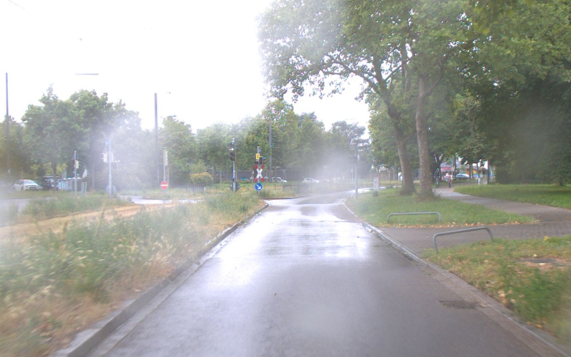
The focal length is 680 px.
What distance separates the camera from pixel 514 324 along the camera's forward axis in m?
7.21

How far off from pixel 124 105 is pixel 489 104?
48.1 meters

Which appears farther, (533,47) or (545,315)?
(533,47)

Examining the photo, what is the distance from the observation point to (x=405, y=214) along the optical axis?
2315 cm

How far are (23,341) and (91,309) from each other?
1.50 m

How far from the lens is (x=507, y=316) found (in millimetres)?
7687

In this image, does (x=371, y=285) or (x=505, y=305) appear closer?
(x=505, y=305)

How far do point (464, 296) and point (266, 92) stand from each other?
97.9 feet

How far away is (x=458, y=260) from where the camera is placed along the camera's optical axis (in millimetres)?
12046

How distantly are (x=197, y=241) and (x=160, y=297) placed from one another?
4.58 m

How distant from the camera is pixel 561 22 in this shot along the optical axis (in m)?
23.9

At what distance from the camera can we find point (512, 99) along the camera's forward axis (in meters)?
37.2

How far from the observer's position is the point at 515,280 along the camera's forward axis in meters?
9.46

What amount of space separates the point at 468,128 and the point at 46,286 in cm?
6432

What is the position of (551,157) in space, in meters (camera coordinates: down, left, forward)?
(-1.05, -13.65, 34.14)

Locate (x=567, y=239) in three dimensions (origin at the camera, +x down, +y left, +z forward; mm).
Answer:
(1215, -5939, 14058)

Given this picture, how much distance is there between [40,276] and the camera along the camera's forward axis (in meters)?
7.48

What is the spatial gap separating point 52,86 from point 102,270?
6043 centimetres

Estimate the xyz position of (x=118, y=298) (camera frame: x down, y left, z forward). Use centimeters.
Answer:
(129, 188, 775)

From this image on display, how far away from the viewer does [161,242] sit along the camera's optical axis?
1084cm

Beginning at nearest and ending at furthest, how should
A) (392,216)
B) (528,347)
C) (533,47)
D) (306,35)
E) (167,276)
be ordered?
(528,347) < (167,276) < (392,216) < (533,47) < (306,35)

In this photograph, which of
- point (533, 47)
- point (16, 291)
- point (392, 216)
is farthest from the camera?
point (533, 47)

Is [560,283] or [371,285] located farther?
[371,285]
